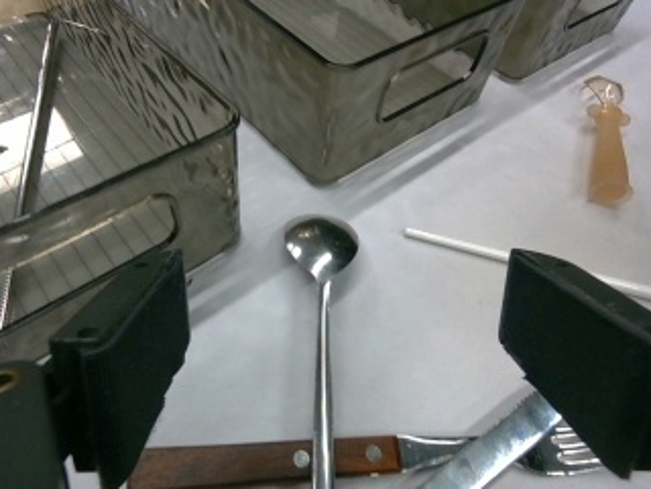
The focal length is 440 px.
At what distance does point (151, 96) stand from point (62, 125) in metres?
0.072

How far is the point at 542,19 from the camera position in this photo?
0.291 metres

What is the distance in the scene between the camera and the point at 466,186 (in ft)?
0.858

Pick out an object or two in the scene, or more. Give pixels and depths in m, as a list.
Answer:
- translucent orange spoon (609,153): 0.270 m
- fork (552,453): 0.177 m
- wooden-handled knife (257,461): 0.160 m
- metal spoon (320,245): 0.220 m

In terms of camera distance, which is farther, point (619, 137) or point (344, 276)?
point (619, 137)

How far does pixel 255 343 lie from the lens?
0.192 meters

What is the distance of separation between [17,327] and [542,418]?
8.05 inches

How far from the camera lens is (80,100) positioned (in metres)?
0.267

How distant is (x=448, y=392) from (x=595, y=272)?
0.364 ft

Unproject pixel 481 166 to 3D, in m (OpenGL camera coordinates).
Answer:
(0.095, 0.048, -0.274)

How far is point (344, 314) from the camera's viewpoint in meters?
0.206

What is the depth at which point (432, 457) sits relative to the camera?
0.170 metres

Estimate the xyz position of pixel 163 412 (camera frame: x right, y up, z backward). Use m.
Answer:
(-0.064, -0.066, -0.171)

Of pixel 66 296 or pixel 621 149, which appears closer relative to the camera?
pixel 66 296

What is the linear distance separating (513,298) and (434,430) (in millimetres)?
106

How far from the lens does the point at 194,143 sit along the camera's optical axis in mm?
152

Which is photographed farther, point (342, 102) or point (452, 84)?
point (452, 84)

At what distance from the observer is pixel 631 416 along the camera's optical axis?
0.226 feet
